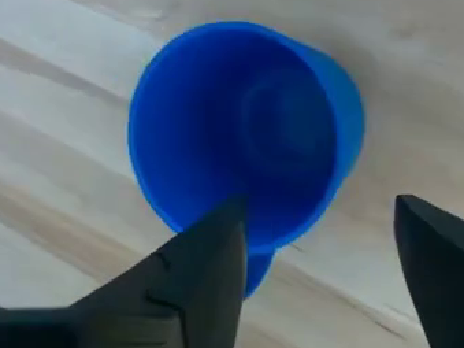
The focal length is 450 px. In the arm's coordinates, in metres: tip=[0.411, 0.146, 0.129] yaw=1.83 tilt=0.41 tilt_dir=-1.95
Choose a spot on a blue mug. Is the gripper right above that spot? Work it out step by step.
Blue mug: pixel (245, 111)
Going straight down, the gripper lands at: (395, 140)
Gap right in the image ≈ -0.083 m
Gap up in the image ≈ 0.014 m
Image right, in the arm's axes = (cos(yaw), sin(yaw)) = (cos(1.83), sin(1.83)) = (-0.256, 0.967)
Image up, in the arm's axes = (-sin(yaw), cos(yaw)) = (-0.967, -0.256)
Move = gap right × image right + gap up × image up = -0.083 × (-0.256, 0.967) + 0.014 × (-0.967, -0.256) = (0.008, -0.084) m
New position = tip + move = (0.411, 0.146) + (0.008, -0.084) = (0.419, 0.062) m
Distance to move = √(0.008² + (-0.084)²) = 0.084 m
Lined up (within 0.02 m)? 0.084 ≥ 0.02, so no
